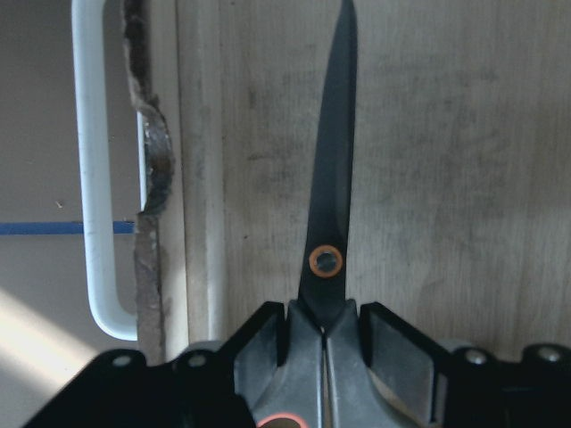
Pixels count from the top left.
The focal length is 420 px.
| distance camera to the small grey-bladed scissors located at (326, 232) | 0.141 metres |
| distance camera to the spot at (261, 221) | 0.221 metres |
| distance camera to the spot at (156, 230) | 0.157 metres |
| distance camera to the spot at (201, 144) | 0.184 metres |
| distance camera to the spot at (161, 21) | 0.157 metres |
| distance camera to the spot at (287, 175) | 0.217 metres |
